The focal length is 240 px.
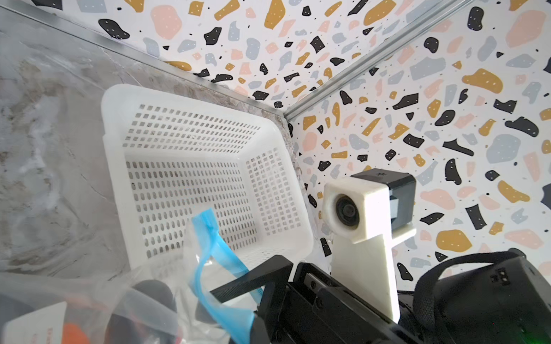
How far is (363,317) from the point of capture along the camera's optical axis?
0.138 meters

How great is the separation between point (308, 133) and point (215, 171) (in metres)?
0.452

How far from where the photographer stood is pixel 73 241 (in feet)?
0.817

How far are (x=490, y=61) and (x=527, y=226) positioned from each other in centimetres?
35.1

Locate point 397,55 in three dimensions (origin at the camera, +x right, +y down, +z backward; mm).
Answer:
(316, -284, -718)

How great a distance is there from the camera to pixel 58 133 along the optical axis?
0.279 m

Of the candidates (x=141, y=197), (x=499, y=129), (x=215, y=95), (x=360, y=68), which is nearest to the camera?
(x=141, y=197)

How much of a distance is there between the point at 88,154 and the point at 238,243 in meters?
0.286

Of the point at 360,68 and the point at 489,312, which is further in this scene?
the point at 360,68

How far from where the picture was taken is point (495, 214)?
24.02 inches

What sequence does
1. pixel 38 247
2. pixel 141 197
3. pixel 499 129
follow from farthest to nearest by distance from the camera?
1. pixel 499 129
2. pixel 141 197
3. pixel 38 247

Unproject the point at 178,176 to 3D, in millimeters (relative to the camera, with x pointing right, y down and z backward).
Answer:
(-171, 8, -399)

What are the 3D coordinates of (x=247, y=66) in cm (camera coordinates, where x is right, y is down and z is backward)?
(-7.4, -23.5, -60.4)

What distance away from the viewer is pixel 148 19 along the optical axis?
0.412 metres

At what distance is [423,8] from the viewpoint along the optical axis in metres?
0.651

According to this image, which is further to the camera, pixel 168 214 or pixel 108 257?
pixel 168 214

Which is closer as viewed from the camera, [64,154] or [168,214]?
[64,154]

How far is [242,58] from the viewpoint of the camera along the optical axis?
578mm

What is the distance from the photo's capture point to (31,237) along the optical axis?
220 millimetres

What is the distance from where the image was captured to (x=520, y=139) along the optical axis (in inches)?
23.65

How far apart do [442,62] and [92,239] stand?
81.6 centimetres

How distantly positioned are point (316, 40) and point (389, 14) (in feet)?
0.558

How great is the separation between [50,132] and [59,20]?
0.592 feet
